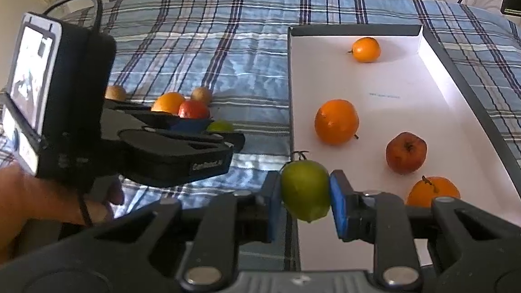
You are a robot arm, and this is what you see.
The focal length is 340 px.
In this picture, the round orange citrus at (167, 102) is positioned, with respect to the green pear-like fruit at (303, 181), to the left.
Pushing the round orange citrus to the green pear-like fruit at (303, 181) moves it, in depth from the camera, closer
The vertical direction in the picture that takes the red fruit at (407, 150) to the round orange citrus is up.
If the robot picked up the red fruit at (407, 150), it would carry it to the green pear-like fruit at (303, 181) by moving it to the left in the frame.
